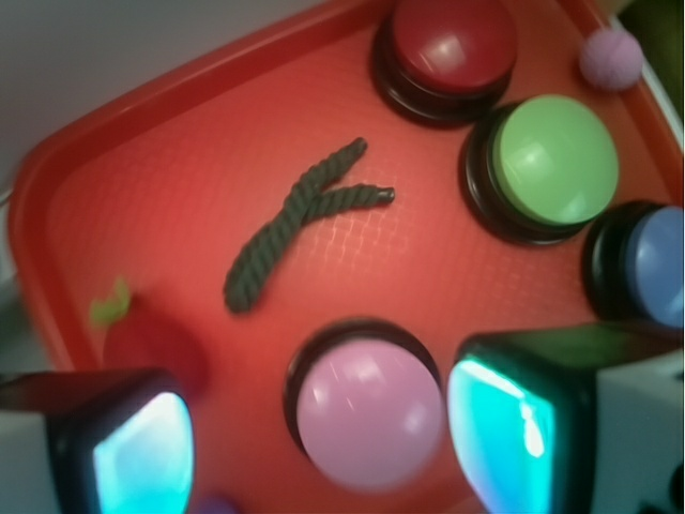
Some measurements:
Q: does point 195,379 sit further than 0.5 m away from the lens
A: no
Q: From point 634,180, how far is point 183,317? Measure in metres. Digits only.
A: 0.303
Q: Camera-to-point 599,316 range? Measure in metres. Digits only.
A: 0.208
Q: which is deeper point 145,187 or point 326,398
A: point 145,187
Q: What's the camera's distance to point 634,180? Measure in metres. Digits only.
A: 0.219
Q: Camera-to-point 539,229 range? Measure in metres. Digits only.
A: 0.190
